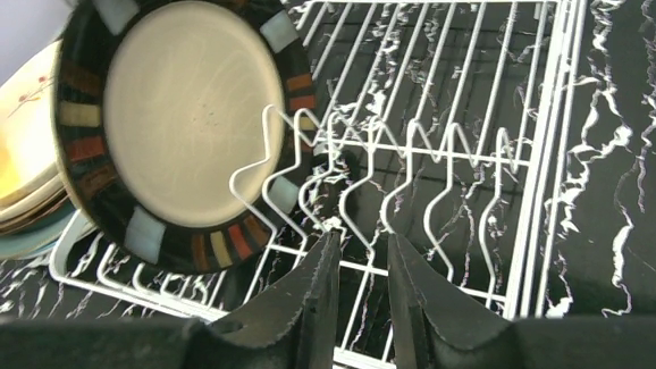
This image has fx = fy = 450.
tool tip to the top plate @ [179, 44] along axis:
18 cm
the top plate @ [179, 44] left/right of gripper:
left
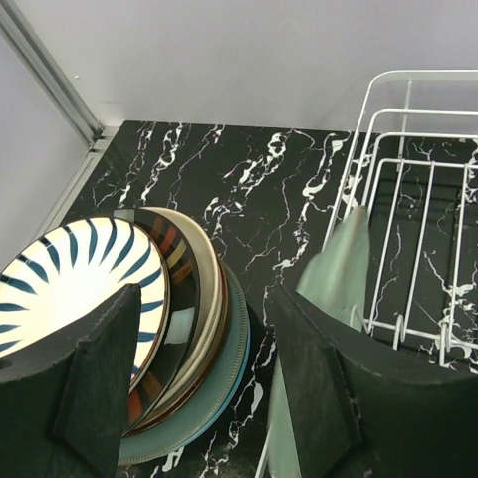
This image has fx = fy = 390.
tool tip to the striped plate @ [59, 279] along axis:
13 cm
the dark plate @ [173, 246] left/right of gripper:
left
